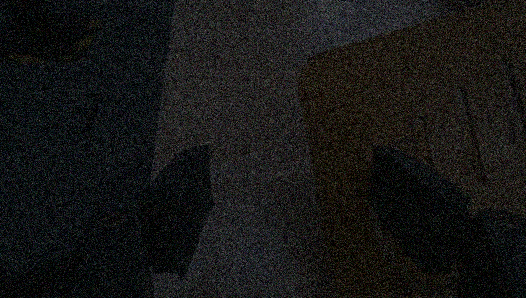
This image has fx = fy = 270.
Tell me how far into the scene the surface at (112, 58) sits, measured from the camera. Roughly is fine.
1.15 m
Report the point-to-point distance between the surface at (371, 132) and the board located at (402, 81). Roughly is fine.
0.02 m
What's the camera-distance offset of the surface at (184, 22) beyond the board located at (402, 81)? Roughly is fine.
0.16 m
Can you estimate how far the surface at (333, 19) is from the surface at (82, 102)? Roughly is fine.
1.02 m
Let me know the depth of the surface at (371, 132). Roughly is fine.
0.10 m
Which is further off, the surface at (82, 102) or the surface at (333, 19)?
the surface at (82, 102)
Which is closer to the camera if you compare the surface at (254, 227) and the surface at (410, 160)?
the surface at (410, 160)
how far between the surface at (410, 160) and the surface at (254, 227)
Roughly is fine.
0.09 m
